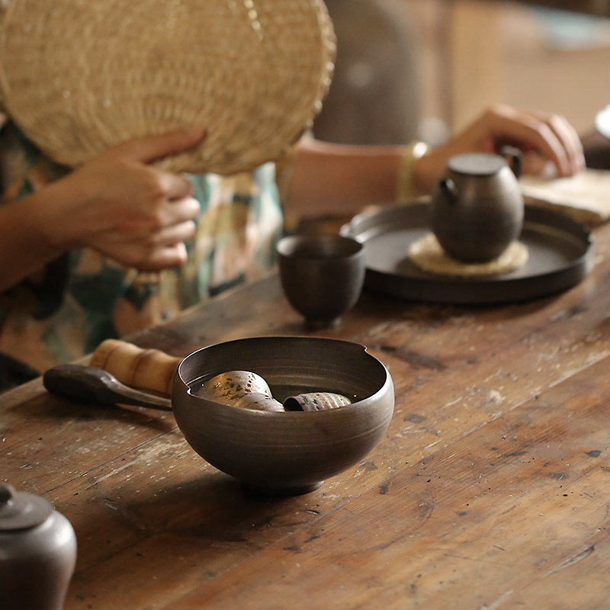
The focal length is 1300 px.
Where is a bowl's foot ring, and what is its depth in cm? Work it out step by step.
Location: (280, 489)
Opposite edges: (244, 489), (321, 484)
Size in pixels = √((321 - 244)² + (489 - 484)²) = 77 px
Actual size ≈ 4.9 cm
Depth = focal length × actual size / size in pixels = 1300 × 4.9 / 77 = 82.7 cm
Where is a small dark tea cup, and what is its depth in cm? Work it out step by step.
Location: (321, 275)
Opposite edges: (312, 235), (332, 325)
Size in pixels = √((332 - 312)² + (325 - 235)²) = 92 px
Actual size ≈ 7.3 cm
Depth = focal length × actual size / size in pixels = 1300 × 7.3 / 92 = 103.2 cm
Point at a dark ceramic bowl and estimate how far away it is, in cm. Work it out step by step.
Location: (290, 431)
Opposite edges: (176, 416), (393, 406)
Size in pixels = √((393 - 176)² + (416 - 406)²) = 217 px
Actual size ≈ 13.3 cm
Depth = focal length × actual size / size in pixels = 1300 × 13.3 / 217 = 79.7 cm
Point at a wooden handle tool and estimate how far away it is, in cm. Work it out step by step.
Location: (136, 365)
Opposite edges: (93, 352), (173, 377)
Size in pixels = √((173 - 93)² + (377 - 352)²) = 84 px
Actual size ≈ 6.2 cm
Depth = focal length × actual size / size in pixels = 1300 × 6.2 / 84 = 96.0 cm
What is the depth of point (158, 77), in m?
1.203
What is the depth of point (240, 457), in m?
0.789
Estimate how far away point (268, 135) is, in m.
1.179
